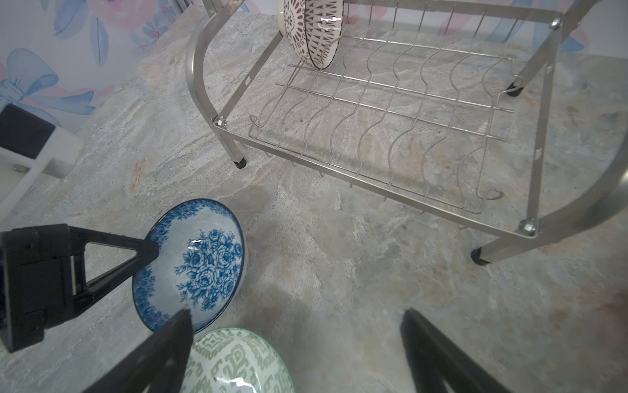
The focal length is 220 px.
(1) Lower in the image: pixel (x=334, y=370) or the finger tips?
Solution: pixel (x=334, y=370)
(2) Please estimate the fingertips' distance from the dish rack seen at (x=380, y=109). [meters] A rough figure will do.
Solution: 0.31 meters
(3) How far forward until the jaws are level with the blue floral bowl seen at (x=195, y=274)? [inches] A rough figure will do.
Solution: 4 inches
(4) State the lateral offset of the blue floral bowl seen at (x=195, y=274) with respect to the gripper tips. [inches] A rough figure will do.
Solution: left 4 inches
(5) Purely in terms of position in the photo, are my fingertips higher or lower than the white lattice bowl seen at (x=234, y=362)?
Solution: higher
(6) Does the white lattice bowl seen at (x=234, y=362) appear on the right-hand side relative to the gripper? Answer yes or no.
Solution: no
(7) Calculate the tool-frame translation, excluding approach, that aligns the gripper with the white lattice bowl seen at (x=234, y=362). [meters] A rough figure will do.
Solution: left 0.07 meters, down 0.14 meters
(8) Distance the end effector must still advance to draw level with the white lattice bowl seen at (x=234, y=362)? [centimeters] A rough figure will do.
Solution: 6 centimeters
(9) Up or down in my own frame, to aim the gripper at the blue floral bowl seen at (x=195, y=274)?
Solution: down
